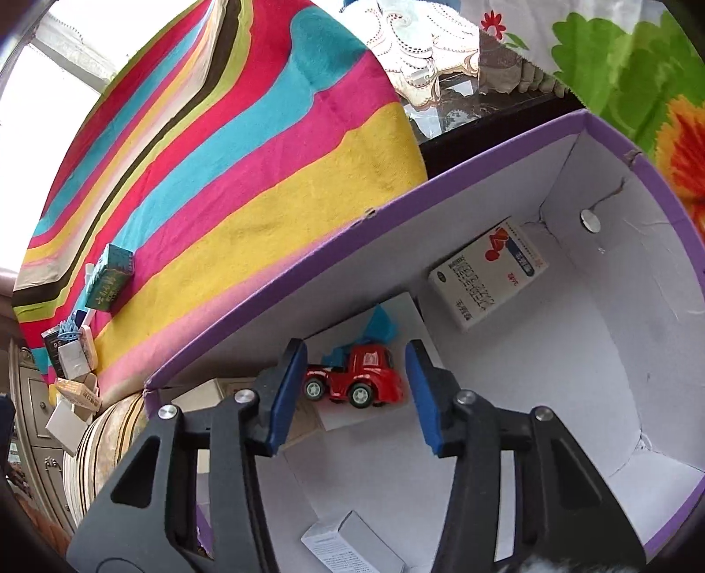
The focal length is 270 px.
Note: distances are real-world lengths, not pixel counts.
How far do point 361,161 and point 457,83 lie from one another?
0.93m

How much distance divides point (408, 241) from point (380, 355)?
0.06 meters

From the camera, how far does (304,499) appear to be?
0.17 metres

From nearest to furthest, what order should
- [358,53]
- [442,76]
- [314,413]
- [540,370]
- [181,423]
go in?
[181,423] < [358,53] < [540,370] < [314,413] < [442,76]

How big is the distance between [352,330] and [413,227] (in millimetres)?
82

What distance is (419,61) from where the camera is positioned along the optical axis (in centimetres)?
49.0

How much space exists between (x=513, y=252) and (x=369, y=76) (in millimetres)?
129

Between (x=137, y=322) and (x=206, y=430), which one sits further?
(x=137, y=322)

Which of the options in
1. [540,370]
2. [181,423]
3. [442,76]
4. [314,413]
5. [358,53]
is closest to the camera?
[181,423]

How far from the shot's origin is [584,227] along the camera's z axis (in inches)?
5.20

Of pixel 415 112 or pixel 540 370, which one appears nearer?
pixel 540 370

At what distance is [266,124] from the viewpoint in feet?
0.51

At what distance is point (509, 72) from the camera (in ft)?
1.82

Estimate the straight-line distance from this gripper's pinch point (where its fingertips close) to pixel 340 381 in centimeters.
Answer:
2.0

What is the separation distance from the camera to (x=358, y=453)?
0.576ft

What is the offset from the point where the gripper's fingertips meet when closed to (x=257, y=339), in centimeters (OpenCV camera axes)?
(-5.4, -0.2, 0.6)

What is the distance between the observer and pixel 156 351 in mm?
134

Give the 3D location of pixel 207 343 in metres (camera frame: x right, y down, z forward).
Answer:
(-0.073, 0.033, 0.115)

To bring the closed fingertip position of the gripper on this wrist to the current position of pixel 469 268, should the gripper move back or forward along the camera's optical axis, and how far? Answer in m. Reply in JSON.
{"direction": "forward", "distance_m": 0.021}

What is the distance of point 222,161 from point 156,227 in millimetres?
83

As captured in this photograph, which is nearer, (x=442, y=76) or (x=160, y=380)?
(x=160, y=380)

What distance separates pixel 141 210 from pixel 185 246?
124 millimetres

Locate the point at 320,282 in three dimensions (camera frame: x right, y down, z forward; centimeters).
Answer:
(-1.6, 0.3, 11.6)

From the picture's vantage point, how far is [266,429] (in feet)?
0.21

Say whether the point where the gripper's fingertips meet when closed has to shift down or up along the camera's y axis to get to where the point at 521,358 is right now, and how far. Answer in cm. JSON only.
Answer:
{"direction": "down", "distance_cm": 2.2}

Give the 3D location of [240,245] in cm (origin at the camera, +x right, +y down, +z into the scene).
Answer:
(-6.0, -1.5, 13.1)

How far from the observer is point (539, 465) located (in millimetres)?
46
